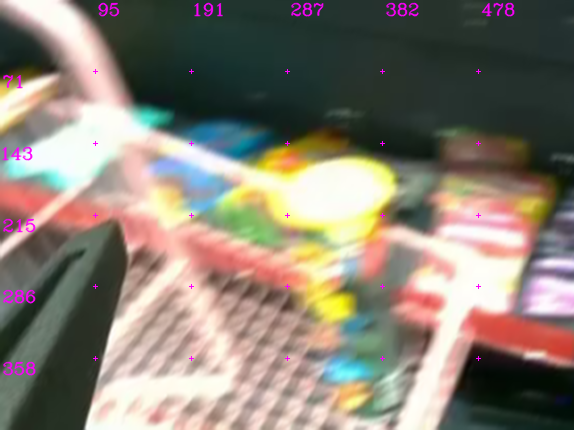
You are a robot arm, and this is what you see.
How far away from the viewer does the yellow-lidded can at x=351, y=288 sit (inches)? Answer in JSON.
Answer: {"answer_in": 18.3}
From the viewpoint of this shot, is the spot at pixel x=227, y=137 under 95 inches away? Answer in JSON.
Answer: {"answer": true}
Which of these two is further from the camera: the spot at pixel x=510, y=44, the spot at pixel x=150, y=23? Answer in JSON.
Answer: {"answer": "spot at pixel x=150, y=23"}
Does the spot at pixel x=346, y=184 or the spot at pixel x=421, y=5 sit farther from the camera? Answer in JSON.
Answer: {"answer": "spot at pixel x=421, y=5"}
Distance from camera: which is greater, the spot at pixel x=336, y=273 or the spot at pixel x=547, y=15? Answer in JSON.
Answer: {"answer": "spot at pixel x=547, y=15"}
